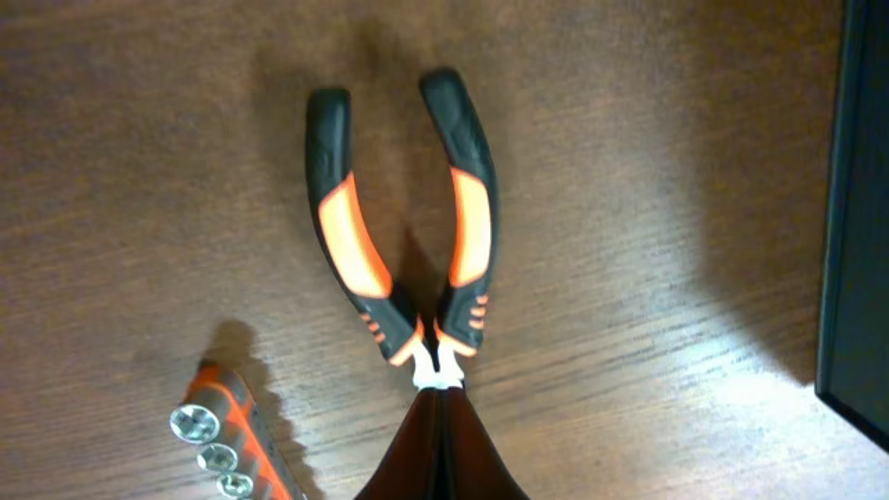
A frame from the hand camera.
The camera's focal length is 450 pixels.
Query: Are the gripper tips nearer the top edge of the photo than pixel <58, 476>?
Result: yes
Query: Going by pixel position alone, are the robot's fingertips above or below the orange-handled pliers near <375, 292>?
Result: below
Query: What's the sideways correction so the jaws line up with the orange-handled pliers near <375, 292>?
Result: 21 mm to the left
